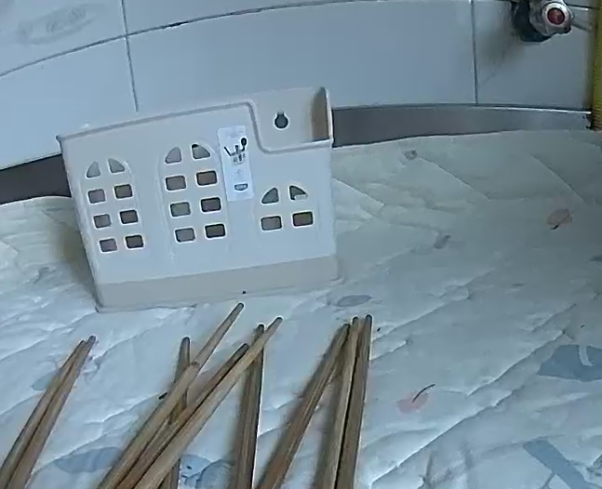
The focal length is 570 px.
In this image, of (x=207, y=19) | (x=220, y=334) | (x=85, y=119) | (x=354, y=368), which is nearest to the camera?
(x=354, y=368)

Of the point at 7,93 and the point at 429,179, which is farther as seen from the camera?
the point at 7,93

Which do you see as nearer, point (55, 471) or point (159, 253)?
point (55, 471)

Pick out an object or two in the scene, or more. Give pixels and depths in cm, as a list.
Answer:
- loose chopsticks (241, 477): 21.9 cm

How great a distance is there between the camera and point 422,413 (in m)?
0.259

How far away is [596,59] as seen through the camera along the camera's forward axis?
0.489 meters

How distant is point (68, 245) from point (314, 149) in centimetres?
31.9

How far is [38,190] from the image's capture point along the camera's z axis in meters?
0.577

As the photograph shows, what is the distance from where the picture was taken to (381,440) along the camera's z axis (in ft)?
0.799

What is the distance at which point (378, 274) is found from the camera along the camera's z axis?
431 mm

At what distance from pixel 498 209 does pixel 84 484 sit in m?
0.429

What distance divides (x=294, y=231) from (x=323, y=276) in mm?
41

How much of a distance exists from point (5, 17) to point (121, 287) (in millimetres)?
372

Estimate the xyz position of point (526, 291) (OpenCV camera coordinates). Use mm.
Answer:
(157, 28, 380)

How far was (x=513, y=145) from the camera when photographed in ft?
1.661

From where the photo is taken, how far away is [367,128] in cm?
53.7

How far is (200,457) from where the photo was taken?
0.248 meters

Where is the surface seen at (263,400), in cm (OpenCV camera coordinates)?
(-2.0, 8.0, 28.7)
